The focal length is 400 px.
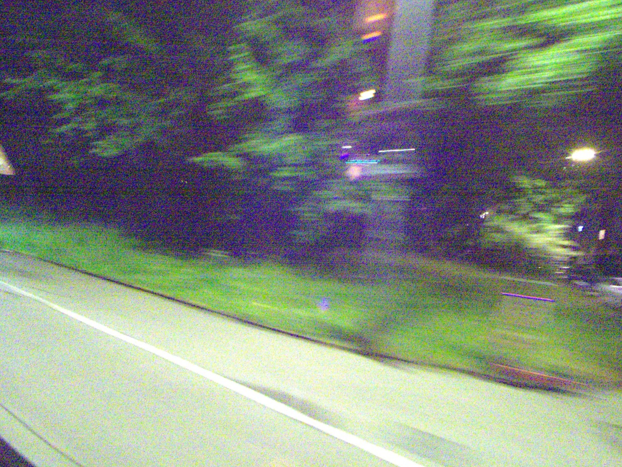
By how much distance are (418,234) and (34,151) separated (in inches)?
780

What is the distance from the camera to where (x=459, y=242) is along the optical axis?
2110 cm

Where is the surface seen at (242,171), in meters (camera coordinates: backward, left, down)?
(-9.45, 1.60, -1.41)

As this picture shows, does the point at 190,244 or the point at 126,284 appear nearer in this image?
the point at 126,284

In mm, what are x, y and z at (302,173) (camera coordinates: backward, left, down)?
(-9817, 185, -1413)

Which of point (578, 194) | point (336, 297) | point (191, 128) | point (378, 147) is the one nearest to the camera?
point (378, 147)

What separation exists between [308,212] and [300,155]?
128cm

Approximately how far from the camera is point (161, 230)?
14.6 m

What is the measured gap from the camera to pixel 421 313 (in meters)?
6.47

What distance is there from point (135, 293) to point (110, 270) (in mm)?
1931

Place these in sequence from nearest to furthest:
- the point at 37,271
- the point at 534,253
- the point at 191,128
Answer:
the point at 37,271
the point at 191,128
the point at 534,253

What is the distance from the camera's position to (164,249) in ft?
37.6

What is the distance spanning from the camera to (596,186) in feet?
33.4

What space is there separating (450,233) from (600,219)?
1662 inches

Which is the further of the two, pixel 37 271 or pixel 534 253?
pixel 534 253

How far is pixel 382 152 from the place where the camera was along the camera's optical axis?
5.30 meters

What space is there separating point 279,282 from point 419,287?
343 cm

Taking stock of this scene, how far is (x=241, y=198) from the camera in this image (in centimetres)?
1055

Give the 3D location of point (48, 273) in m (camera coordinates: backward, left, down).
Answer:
(-8.34, 5.38, 0.79)

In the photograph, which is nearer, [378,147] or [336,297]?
[378,147]

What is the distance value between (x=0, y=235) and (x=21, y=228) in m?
1.44

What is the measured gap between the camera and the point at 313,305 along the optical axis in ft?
22.4

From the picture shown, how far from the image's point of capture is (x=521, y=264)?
55.5 feet
